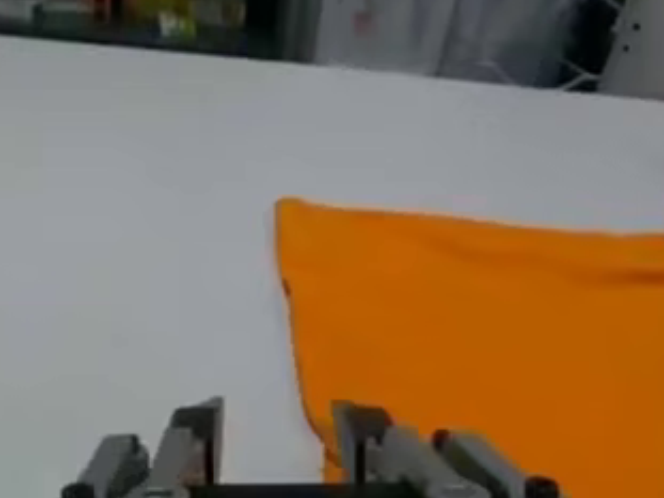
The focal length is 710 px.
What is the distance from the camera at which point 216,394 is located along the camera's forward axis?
0.35 meters

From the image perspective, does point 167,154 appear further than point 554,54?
No

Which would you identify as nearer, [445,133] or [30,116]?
[30,116]

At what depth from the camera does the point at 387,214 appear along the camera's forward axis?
50.6 centimetres

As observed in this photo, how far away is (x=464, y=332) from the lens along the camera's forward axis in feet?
1.37

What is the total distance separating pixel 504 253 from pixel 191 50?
4.240 feet

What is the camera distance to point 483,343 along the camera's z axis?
41.3cm

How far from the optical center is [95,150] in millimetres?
524

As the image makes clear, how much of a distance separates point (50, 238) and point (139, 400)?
0.484ft

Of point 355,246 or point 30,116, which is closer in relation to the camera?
point 355,246

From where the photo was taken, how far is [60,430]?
0.31 m

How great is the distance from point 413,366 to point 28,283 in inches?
8.75

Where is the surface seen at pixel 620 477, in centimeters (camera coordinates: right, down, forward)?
(13.5, 10.8, 34.9)

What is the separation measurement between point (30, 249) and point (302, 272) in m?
0.17

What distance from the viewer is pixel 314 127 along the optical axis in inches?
24.20

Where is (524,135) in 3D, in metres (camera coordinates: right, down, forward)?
(0.174, -0.104, 0.672)

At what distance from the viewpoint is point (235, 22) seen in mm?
1755

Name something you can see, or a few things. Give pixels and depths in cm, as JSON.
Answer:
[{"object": "cloth", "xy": [590, 387], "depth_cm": 39.6}]
